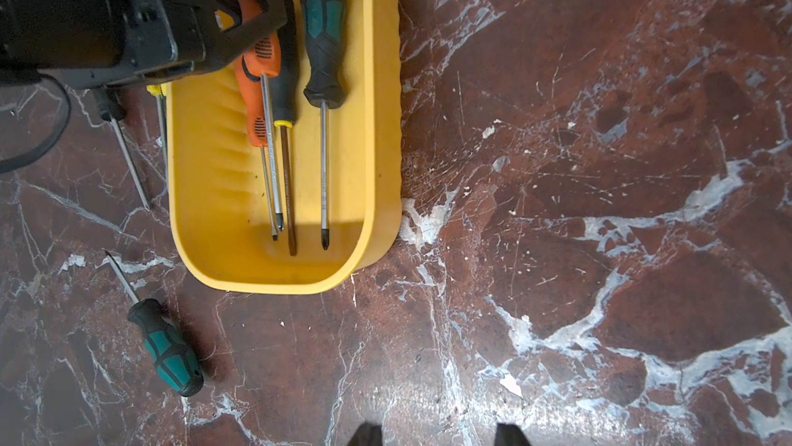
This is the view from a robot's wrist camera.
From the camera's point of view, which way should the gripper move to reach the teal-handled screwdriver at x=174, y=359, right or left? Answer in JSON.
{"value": "left"}
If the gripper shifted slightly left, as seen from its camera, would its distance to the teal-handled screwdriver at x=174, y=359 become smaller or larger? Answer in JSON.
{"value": "smaller"}
